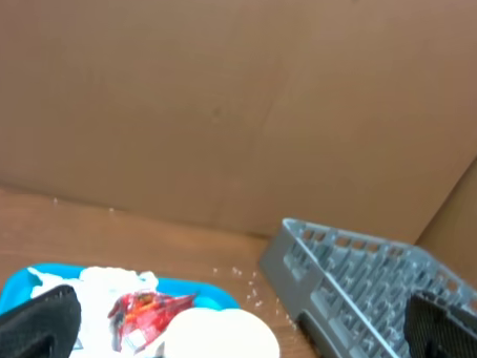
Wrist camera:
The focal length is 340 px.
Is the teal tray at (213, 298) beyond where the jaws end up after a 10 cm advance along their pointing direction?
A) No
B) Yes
B)
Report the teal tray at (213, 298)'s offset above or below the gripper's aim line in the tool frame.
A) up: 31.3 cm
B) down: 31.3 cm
B)
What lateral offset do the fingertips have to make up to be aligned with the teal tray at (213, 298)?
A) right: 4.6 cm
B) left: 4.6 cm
B)
